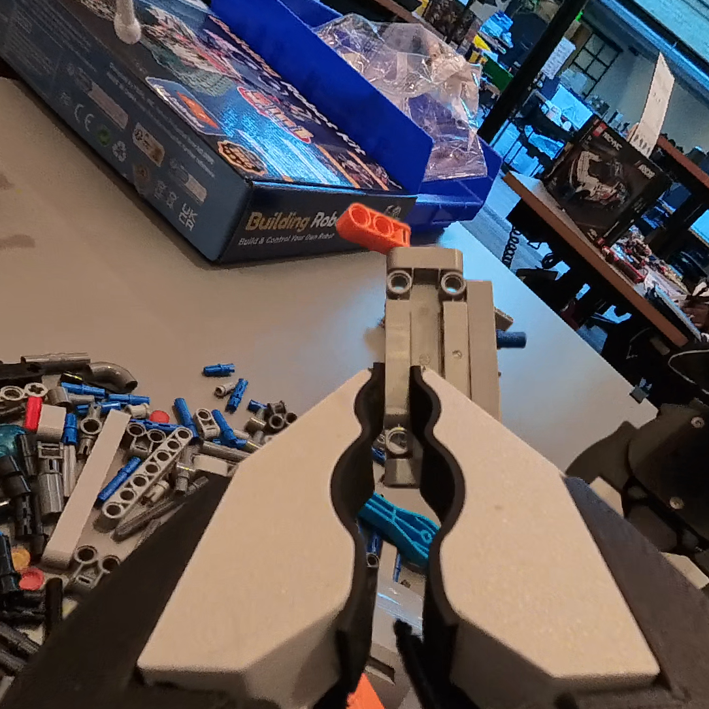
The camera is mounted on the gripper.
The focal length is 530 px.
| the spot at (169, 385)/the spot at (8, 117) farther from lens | the spot at (8, 117) |
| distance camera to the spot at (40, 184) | 13 in |
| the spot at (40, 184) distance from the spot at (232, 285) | 4 in |
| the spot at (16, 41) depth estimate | 15 in |
